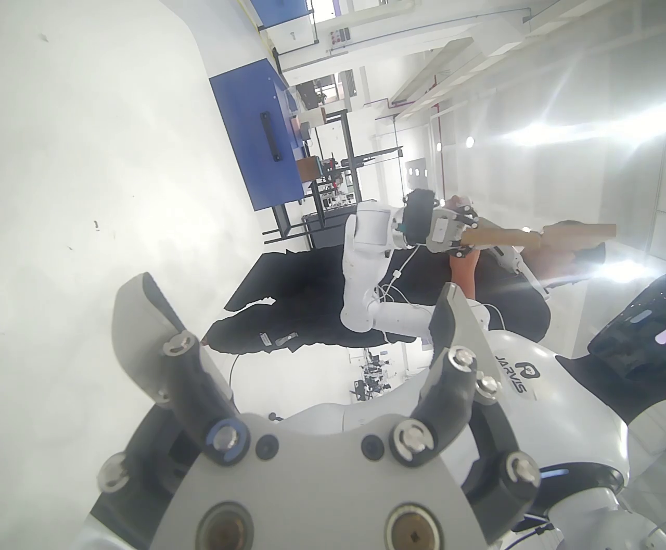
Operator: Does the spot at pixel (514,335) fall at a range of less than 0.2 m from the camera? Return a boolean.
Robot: false
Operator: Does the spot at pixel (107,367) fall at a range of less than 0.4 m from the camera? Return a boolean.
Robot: true
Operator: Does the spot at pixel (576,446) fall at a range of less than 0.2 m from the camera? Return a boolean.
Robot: false
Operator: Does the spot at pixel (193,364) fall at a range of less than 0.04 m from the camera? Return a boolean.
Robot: false
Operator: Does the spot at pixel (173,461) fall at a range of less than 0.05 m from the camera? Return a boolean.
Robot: false
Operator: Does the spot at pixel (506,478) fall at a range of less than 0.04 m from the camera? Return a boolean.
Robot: false
